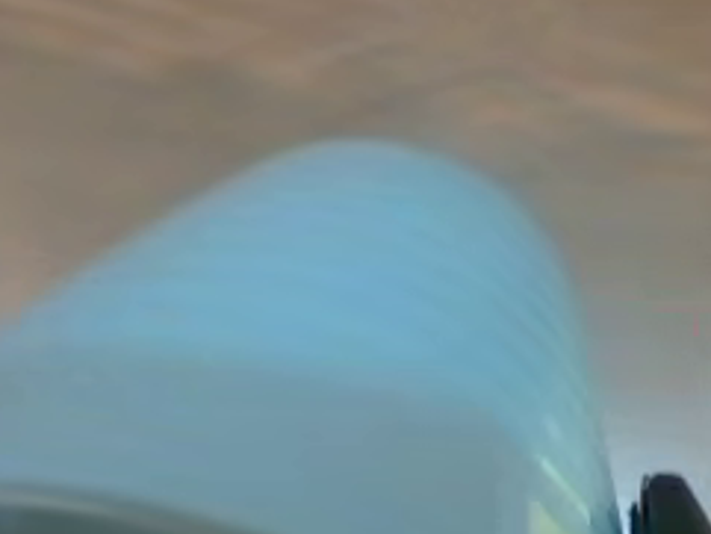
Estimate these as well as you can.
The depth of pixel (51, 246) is 14.5 in.
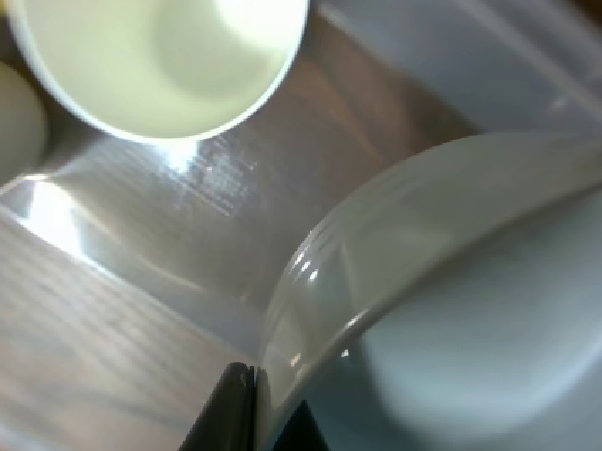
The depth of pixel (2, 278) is 8.6 in.
